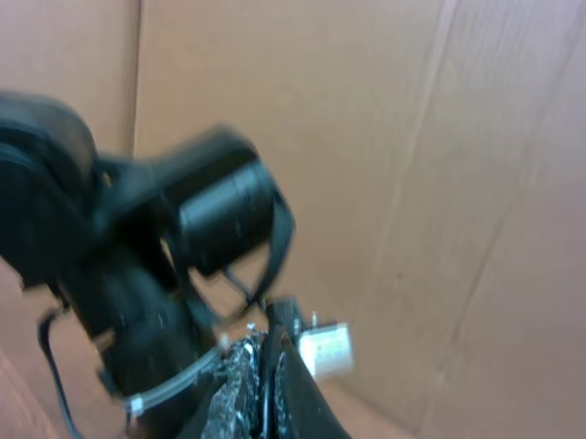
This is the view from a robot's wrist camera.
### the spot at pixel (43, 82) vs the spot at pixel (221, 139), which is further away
the spot at pixel (43, 82)

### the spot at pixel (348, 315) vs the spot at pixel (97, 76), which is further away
the spot at pixel (97, 76)

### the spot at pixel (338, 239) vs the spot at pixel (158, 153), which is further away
the spot at pixel (158, 153)

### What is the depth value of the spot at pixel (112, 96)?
37.7 in

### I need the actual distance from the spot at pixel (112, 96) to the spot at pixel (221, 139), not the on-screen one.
35.5 in

